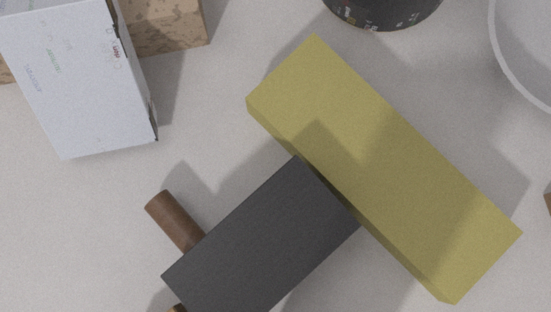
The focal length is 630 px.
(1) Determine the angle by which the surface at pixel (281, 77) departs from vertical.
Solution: 90°
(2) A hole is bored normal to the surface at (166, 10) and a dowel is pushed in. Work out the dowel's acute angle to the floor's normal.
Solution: 0°
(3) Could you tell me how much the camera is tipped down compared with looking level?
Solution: 81°
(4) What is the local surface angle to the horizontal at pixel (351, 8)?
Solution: 90°
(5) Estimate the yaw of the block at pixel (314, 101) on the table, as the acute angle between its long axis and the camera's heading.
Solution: 45°
